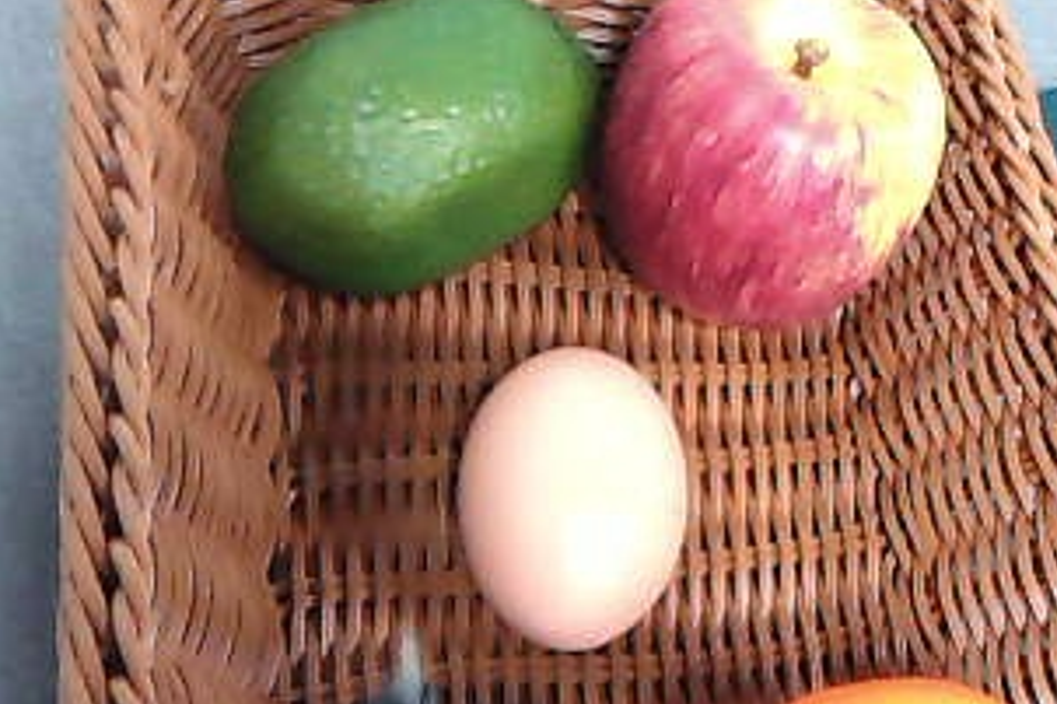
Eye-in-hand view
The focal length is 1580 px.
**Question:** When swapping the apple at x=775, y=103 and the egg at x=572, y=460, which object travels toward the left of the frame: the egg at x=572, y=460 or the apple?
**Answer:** the apple

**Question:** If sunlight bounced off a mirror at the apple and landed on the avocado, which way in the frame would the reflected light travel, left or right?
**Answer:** left

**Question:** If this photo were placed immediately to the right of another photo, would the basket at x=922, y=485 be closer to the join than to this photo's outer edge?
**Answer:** no

